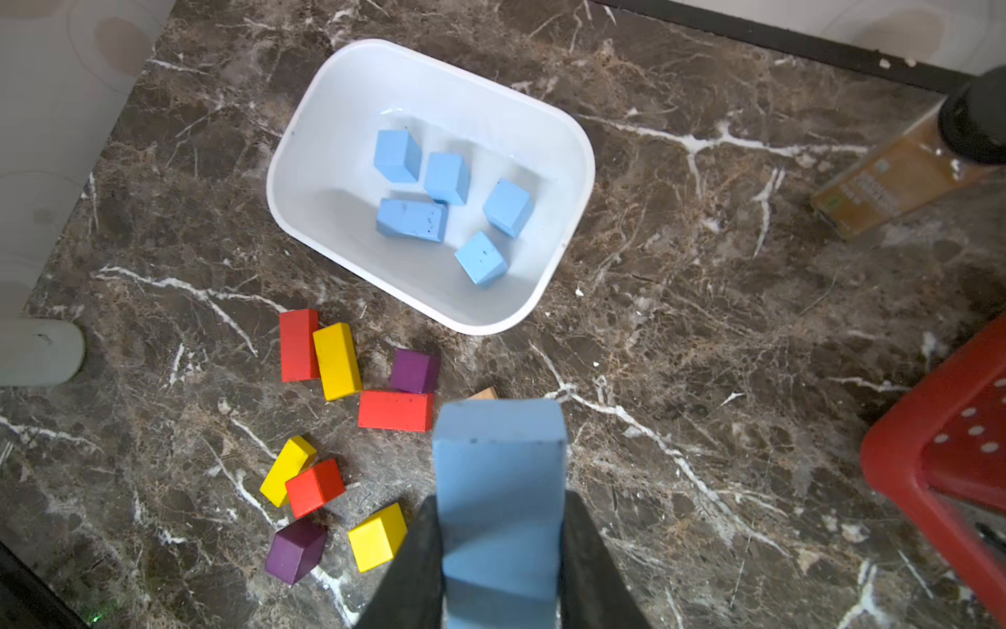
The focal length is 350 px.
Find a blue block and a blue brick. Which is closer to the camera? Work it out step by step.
Blue block: at (498, 440), depth ≈ 7.3 cm
Blue brick: at (483, 263), depth ≈ 28.2 cm
Depths: 7.3 < 28.2
Answer: blue block
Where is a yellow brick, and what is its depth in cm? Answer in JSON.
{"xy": [295, 459], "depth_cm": 30.8}
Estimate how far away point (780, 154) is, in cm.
28.4
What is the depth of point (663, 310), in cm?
28.4
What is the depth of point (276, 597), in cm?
30.9
